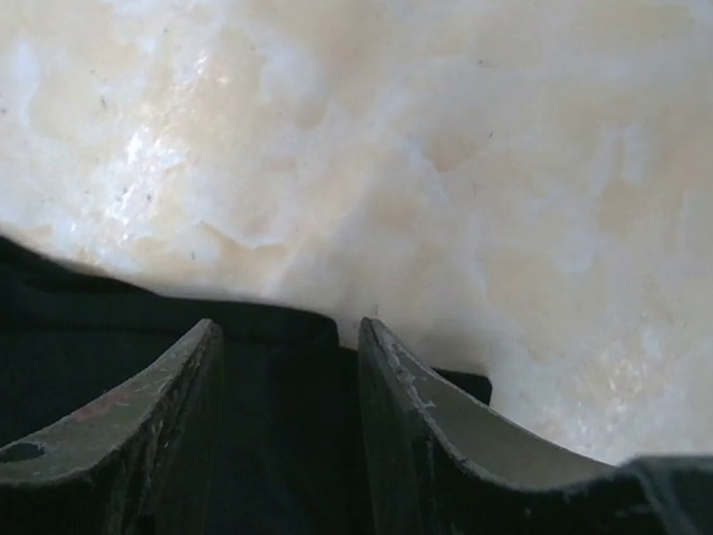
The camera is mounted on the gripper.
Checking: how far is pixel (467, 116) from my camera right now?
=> 16.7 centimetres
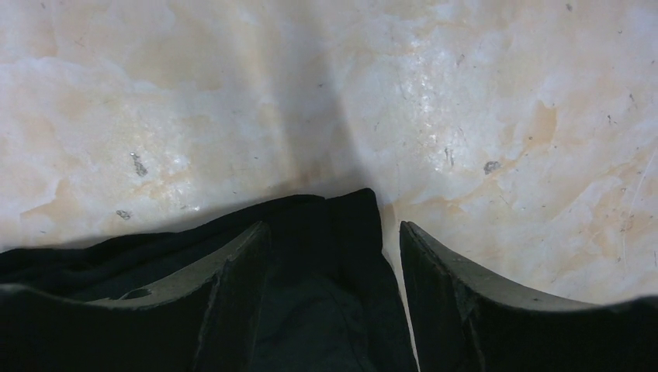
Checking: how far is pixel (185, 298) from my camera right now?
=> 6.9 centimetres
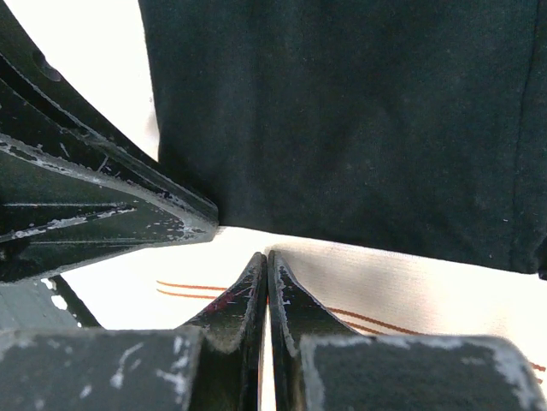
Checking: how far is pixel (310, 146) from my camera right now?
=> 13.5 centimetres
